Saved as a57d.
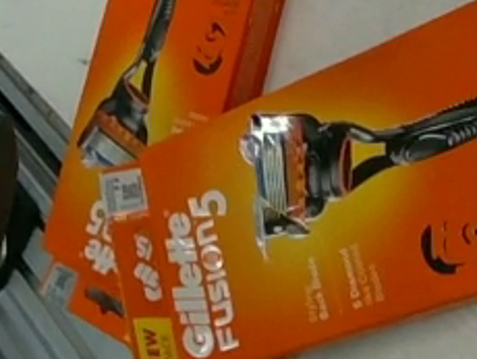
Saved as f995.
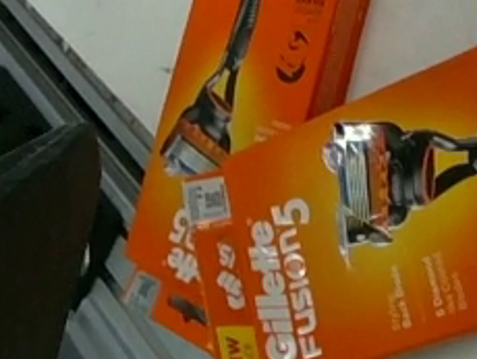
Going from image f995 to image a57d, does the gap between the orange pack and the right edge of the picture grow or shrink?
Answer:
grow
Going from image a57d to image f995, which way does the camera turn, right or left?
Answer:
left
